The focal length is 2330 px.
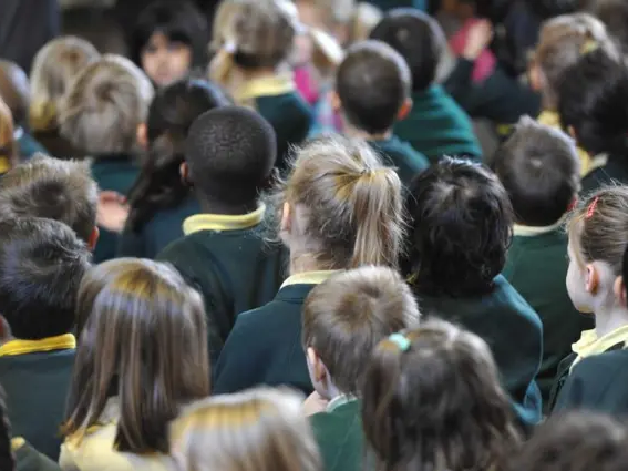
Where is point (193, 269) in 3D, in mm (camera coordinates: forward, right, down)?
(5106, -265, 75)

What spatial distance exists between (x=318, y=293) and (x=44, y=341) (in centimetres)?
70

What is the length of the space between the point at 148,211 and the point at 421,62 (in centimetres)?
229

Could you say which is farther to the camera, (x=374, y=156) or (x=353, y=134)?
(x=353, y=134)

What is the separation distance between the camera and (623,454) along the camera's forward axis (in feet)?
8.12

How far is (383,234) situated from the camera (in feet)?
14.6

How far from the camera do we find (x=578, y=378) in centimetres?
364

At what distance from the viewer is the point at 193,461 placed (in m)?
2.87

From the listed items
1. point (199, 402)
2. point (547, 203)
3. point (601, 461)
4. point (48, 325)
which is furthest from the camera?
point (547, 203)

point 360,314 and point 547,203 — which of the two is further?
point 547,203

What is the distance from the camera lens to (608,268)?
4.31 meters

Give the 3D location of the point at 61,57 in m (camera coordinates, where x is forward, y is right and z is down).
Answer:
(8.26, -0.90, -0.63)

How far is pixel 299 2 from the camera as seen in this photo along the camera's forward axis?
33.9 feet

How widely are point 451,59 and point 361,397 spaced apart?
28.8 feet

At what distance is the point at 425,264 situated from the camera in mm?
4448

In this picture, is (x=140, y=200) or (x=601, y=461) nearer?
(x=601, y=461)

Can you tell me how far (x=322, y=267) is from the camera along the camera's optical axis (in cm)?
452

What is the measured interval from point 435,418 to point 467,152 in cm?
474

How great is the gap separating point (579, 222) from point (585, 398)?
90 cm

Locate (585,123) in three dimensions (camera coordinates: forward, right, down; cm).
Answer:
(630, 74, -30)

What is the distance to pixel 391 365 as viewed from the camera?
312 cm

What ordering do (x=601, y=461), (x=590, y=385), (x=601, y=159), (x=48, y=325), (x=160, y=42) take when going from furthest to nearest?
(x=160, y=42) → (x=601, y=159) → (x=48, y=325) → (x=590, y=385) → (x=601, y=461)

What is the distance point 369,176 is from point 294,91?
3311mm
